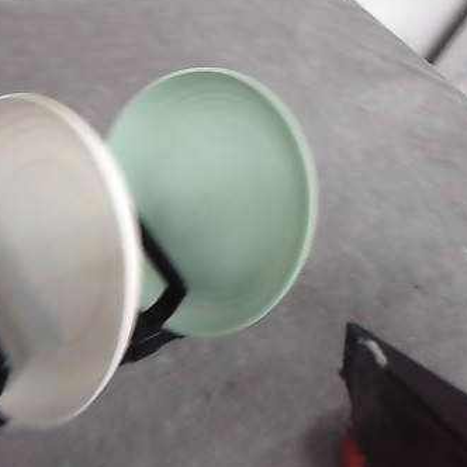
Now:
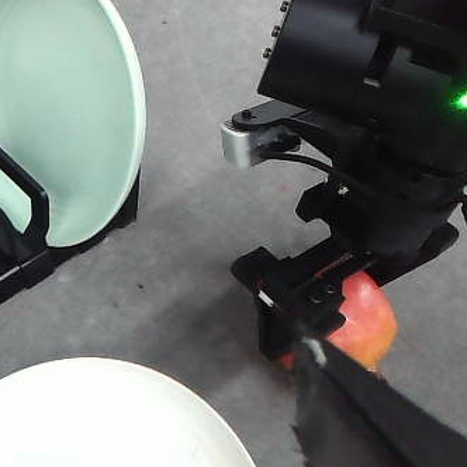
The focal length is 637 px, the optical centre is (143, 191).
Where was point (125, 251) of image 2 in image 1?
[220, 346]
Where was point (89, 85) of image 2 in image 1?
[248, 201]
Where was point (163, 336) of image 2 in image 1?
[246, 439]
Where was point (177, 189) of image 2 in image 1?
hidden
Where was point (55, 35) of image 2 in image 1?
[225, 146]
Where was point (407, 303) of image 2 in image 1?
hidden
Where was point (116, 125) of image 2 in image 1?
[267, 247]
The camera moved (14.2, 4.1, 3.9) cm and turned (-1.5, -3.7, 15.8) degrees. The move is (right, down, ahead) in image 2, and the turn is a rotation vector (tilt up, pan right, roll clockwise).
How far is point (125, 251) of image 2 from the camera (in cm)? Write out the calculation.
Same point in image 1: (220, 346)
Lens distortion: small
Without the rotation = (220, 346) rotated by (1.5, 3.7, -15.8) degrees = (299, 298)
Shift in x = 299 - 125 = 174 px
Pixels from centre = 299 - 143 = 156 px
Depth = (focal length · move right - pixels from centre · move ahead) / shift = (637 · 14.2 - 156 · 3.9) / 174 = (9045.4 - 608.4) / 174 = 8437 / 174 = 48.5 cm
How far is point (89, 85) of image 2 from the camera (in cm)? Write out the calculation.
Same point in image 1: (248, 201)
Lens distortion: small
Without the rotation = (248, 201) rotated by (1.5, 3.7, -15.8) degrees = (287, 150)
Shift in x = 287 - 89 = 198 px
Pixels from centre = 287 - 143 = 144 px
Depth = (focal length · move right - pixels from centre · move ahead) / shift = (637 · 14.2 - 144 · 3.9) / 198 = (9045.4 - 561.6) / 198 = 8483.8 / 198 = 42.8 cm
